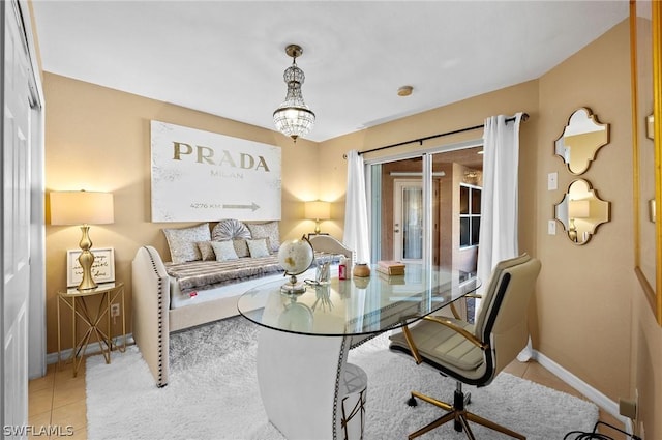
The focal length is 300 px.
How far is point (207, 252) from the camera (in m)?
3.401
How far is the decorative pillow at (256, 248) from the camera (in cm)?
375.8
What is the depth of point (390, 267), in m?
2.426
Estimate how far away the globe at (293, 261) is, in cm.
191.9
